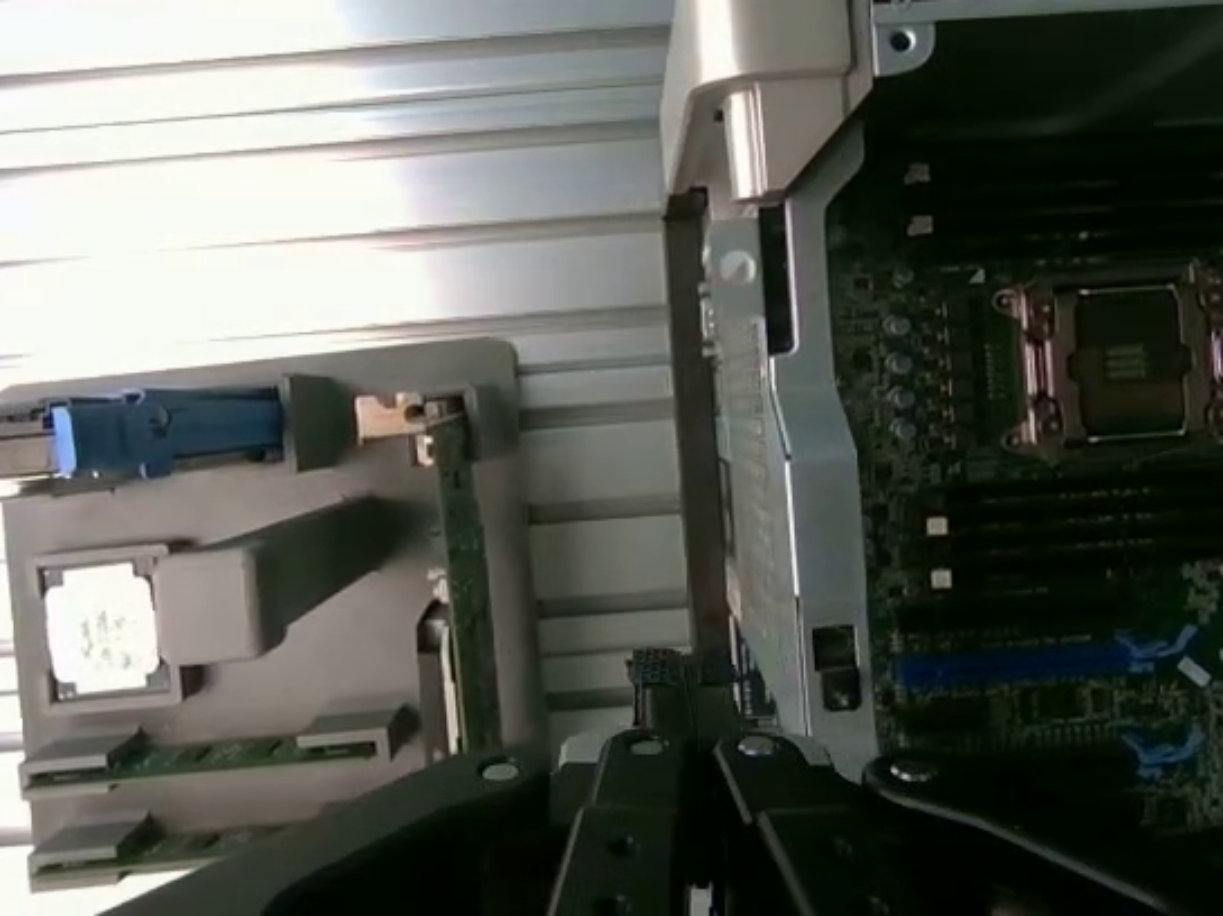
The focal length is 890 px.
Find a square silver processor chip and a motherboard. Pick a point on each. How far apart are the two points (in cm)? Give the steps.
Square silver processor chip: pixel (102, 631), depth ≈ 34.8 cm
Motherboard: pixel (970, 580), depth ≈ 35.1 cm
Difference across the image ≈ 34.6 cm
Depth difference = 35.1 − 34.8 = 0.3 cm
Straight-line distance = √(difference across the image² + depth difference²) = √(34.6² + 0.3²) = 34.6 cm
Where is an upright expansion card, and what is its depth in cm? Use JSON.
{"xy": [461, 580], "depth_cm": 29.9}
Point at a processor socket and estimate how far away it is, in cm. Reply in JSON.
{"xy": [1123, 358], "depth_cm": 35.1}
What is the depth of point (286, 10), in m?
0.373
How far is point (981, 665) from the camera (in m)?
0.350
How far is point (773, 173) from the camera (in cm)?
20.8
